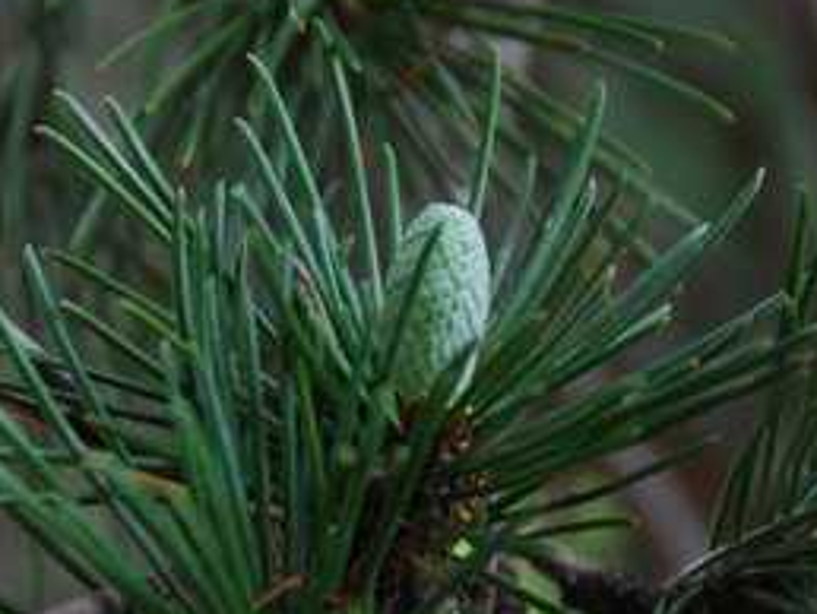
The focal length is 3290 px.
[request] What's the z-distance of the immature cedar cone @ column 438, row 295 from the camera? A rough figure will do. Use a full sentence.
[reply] The immature cedar cone @ column 438, row 295 appears at a camera distance of 26 centimeters.
